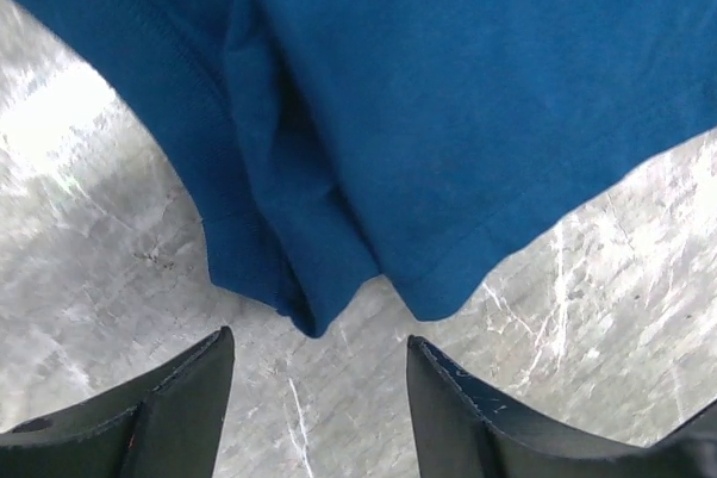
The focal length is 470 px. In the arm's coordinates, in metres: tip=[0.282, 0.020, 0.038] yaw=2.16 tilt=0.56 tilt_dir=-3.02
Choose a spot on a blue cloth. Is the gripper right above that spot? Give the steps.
Blue cloth: at (351, 142)
Where the gripper would land: (309, 324)
Offset right in the image ≈ 0.011 m
Offset up in the image ≈ 0.061 m
Image right, in the arm's axes = (cos(yaw), sin(yaw)) = (cos(2.16), sin(2.16)) = (-0.556, 0.831)
Image up, in the arm's axes = (-sin(yaw), cos(yaw)) = (-0.831, -0.556)
Move = offset right × image right + offset up × image up = 0.011 × (-0.556, 0.831) + 0.061 × (-0.831, -0.556) = (-0.057, -0.025) m
Goal = tip + move = (0.282, 0.020) + (-0.057, -0.025) = (0.225, -0.005) m
Distance to move = √((-0.057)² + (-0.025)²) = 0.062 m
Lined up (within 0.02 m)? 0.062 ≥ 0.02, so no
